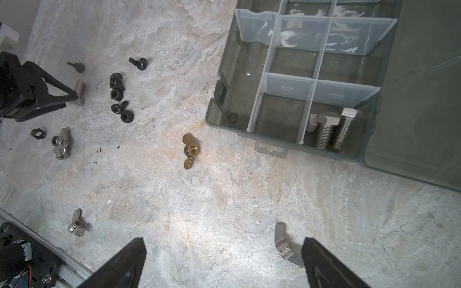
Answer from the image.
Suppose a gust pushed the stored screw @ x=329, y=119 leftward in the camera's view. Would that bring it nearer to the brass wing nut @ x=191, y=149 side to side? Yes.
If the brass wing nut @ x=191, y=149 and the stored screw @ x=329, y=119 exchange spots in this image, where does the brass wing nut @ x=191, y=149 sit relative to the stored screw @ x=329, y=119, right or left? Right.
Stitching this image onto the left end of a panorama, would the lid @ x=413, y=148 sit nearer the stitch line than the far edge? Yes.
